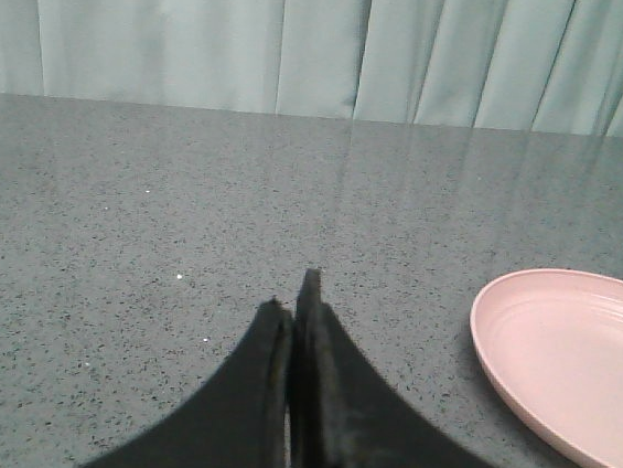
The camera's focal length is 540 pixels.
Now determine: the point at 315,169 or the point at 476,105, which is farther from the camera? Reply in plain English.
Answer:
The more distant is the point at 476,105.
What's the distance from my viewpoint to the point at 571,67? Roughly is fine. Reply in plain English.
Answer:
About 79cm from the camera.
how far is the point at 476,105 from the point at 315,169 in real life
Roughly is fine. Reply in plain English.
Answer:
33cm or so.
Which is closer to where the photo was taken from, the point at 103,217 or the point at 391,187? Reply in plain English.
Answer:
Should be the point at 103,217.
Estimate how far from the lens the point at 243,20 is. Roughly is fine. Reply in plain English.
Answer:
Roughly 71cm.
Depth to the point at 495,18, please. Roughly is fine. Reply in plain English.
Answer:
It's about 75cm away.
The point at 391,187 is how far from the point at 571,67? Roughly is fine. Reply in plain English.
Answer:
approx 39cm
